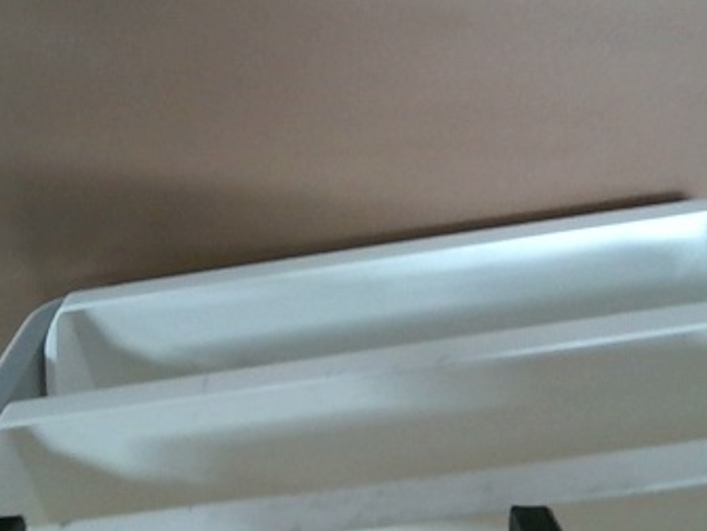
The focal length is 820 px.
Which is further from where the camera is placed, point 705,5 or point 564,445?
point 705,5

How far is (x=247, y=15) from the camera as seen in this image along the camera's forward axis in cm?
27.4

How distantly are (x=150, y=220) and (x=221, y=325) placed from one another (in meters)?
0.050

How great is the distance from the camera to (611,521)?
7.13 inches

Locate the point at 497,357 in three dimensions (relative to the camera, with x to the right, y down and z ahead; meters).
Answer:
(0.042, 0.026, 0.240)

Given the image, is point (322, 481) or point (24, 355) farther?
point (24, 355)

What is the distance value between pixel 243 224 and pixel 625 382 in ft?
0.495

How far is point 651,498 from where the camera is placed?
179mm

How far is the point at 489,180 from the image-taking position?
0.308 m

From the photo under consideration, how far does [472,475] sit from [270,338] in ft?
0.438

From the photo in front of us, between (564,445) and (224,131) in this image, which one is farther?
(224,131)

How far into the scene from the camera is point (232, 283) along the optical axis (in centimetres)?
30.5

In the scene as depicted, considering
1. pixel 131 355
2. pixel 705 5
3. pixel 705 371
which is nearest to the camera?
pixel 705 371

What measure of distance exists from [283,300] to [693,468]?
0.537 feet

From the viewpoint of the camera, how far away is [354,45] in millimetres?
281

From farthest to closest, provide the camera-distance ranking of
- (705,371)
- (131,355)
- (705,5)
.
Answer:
(131,355) → (705,5) → (705,371)

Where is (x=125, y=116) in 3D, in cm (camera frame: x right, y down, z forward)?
(-8.3, -5.4, 29.1)

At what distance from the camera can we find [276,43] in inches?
11.00

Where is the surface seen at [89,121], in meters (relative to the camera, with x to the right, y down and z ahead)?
(-0.096, -0.053, 0.291)

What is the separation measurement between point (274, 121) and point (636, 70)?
0.130 metres

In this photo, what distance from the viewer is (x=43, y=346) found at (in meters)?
0.302

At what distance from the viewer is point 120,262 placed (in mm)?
321

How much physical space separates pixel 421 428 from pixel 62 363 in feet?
0.454
